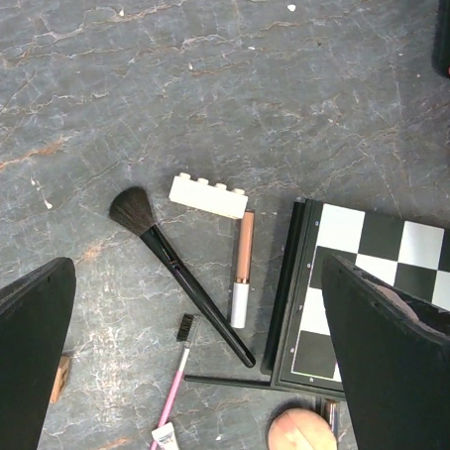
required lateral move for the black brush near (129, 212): left
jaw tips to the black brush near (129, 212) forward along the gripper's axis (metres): 0.15
